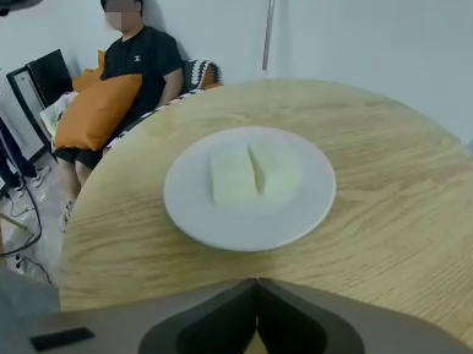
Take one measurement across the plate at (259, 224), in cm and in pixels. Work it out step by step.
Physical size: about 15.1 cm
Edges: (163, 189), (335, 189)
Apparent size = 335 - 163 = 172 px
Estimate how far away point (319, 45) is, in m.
0.59
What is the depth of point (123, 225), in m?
0.14
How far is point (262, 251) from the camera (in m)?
0.13
